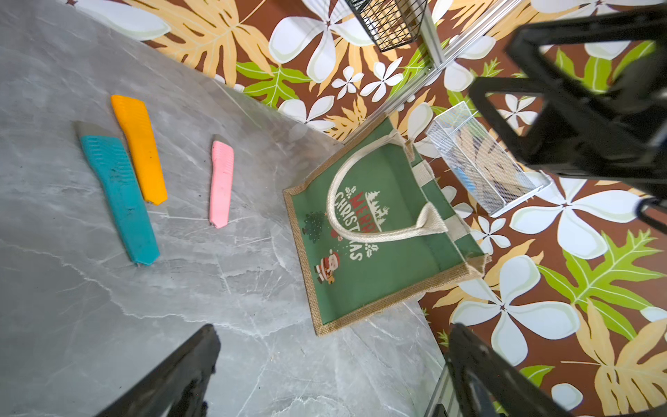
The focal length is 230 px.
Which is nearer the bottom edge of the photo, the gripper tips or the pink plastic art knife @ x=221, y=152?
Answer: The gripper tips are nearer the bottom of the photo than the pink plastic art knife @ x=221, y=152.
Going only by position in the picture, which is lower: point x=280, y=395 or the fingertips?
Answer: In the picture, point x=280, y=395 appears lower than the fingertips.
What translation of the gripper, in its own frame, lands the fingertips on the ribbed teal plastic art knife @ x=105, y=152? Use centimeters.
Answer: The move is 24.0 centimeters left, 2.4 centimeters up and 18.2 centimeters forward.
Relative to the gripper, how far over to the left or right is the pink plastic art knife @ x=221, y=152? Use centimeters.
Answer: 17.6 centimeters left, roughly.
